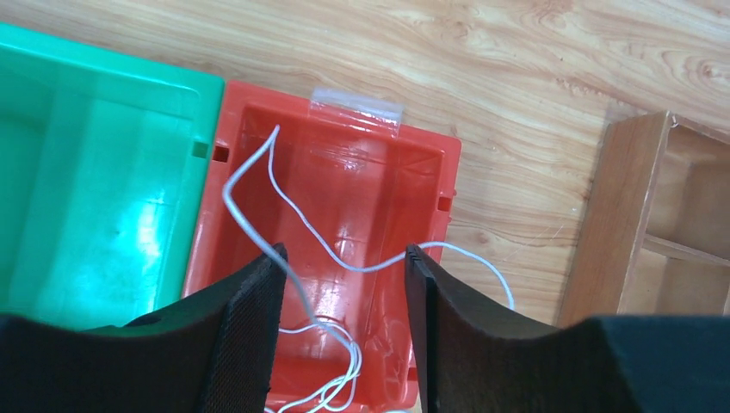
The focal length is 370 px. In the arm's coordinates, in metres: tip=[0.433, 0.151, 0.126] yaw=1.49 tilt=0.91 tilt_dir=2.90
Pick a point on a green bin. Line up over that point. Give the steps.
Green bin: at (110, 114)
Where the gripper would land: (323, 238)
Error right in the picture ≈ -0.132 m
Error up in the picture ≈ 0.079 m
Picture right, in the arm's axes = (cos(yaw), sin(yaw)) = (cos(1.49), sin(1.49)) = (0.081, 0.997)
Picture up, in the arm's axes = (-sin(yaw), cos(yaw)) = (-0.997, 0.081)
Move = error right · picture right + error up · picture up = -0.132 · (0.081, 0.997) + 0.079 · (-0.997, 0.081) = (-0.089, -0.125) m
Target = tip + move = (0.433, 0.151) + (-0.089, -0.125) = (0.344, 0.026) m
Length of the move = √((-0.089)² + (-0.125)²) = 0.153 m
Lined up already (within 0.02 m)? 0.153 ≥ 0.02, so no
